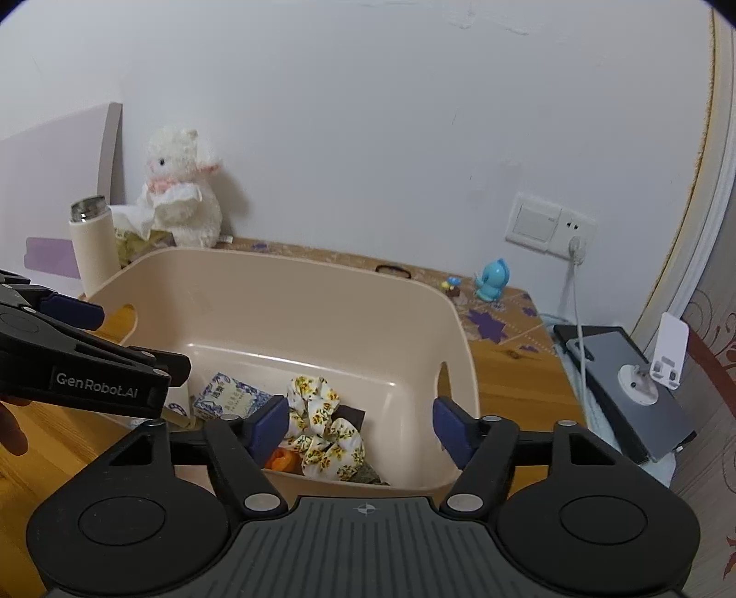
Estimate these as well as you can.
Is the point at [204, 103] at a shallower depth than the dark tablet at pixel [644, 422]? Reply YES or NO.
NO.
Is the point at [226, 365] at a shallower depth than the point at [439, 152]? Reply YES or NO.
YES.
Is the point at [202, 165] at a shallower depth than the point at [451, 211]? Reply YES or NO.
YES.
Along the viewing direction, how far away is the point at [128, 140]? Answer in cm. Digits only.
50.7
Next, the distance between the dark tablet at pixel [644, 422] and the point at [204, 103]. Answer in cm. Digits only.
91.5
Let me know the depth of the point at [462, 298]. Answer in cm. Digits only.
53.9
